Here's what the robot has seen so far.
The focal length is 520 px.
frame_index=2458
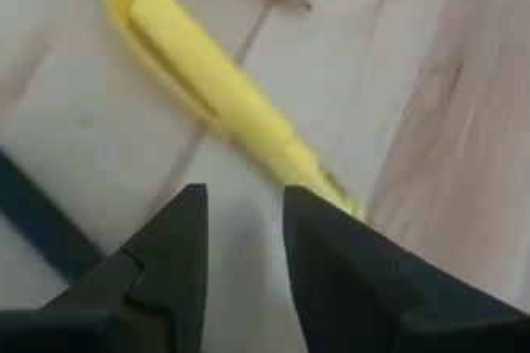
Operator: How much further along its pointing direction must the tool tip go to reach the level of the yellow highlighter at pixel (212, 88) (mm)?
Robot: 22 mm
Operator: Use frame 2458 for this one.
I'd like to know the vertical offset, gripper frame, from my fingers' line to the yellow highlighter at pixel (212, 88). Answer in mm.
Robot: 18 mm up
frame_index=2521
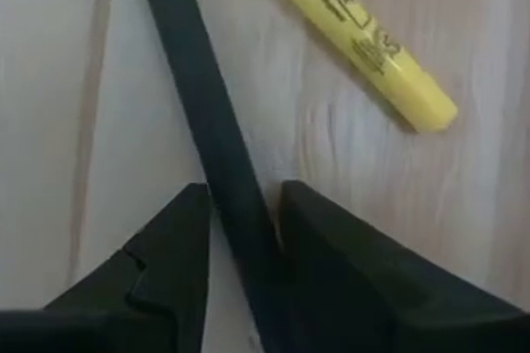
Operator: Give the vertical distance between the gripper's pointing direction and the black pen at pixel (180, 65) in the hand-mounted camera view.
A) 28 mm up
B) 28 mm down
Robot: A
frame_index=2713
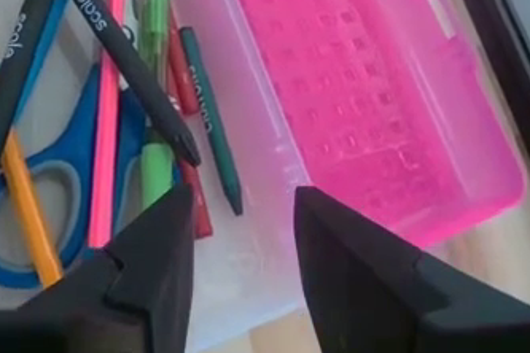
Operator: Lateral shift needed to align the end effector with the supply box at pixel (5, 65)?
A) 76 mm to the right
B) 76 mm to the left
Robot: B
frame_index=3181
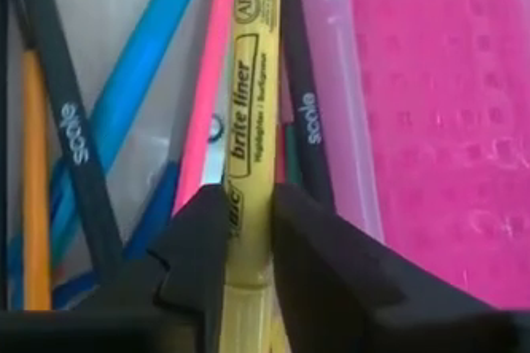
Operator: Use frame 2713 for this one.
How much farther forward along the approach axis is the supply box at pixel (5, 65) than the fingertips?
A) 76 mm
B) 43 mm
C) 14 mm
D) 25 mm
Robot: A
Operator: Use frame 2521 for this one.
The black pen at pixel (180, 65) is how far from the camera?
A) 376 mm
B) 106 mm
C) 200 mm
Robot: B
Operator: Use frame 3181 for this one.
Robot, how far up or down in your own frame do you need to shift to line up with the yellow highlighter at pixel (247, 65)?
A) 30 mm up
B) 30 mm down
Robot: A
